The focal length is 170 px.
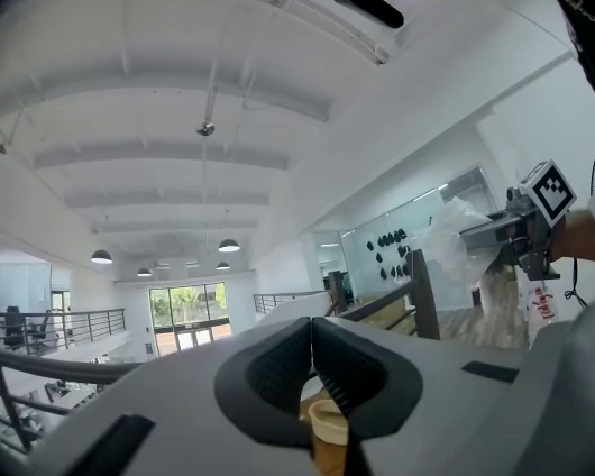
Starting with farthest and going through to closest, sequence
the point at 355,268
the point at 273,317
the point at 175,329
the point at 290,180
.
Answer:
1. the point at 175,329
2. the point at 355,268
3. the point at 290,180
4. the point at 273,317

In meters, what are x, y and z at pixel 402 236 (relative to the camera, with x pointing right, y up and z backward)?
(2.277, 0.032, -3.302)

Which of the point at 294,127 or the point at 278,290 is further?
the point at 278,290

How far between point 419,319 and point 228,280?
6873mm

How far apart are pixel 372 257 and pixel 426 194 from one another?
1.933 meters

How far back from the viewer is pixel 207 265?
6222 mm

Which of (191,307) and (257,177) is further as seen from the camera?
(191,307)

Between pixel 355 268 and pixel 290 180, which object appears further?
pixel 355 268

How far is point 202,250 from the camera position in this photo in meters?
6.244

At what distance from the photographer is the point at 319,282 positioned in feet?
11.871

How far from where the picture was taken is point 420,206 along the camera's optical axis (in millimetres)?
2908

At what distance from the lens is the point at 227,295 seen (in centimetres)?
657.4

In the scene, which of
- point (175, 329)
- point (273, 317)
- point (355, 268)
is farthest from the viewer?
point (175, 329)

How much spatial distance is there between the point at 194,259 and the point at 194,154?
14.421ft

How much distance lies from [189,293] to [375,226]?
7406 mm

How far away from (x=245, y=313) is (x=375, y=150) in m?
7.180

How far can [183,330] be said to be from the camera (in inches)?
233.42

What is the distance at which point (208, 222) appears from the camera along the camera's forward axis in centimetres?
504.4

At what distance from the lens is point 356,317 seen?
2.873 feet

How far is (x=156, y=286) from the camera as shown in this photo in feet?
18.761

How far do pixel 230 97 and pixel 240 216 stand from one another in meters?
3.870

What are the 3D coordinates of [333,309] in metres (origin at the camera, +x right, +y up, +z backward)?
(0.530, -1.057, -2.357)

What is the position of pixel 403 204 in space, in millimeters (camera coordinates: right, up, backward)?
(2279, 715, -3227)
